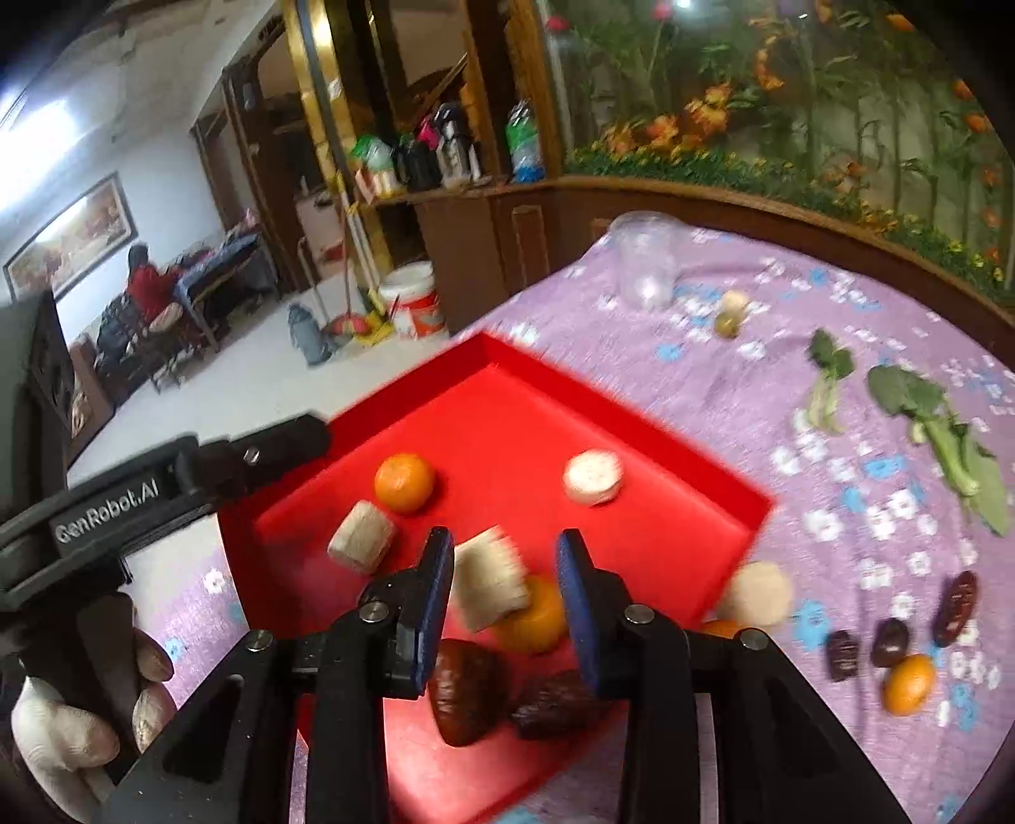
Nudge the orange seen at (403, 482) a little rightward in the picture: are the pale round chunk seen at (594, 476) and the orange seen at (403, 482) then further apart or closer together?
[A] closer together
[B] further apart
A
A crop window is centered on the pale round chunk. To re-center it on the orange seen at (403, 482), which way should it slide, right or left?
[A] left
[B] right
A
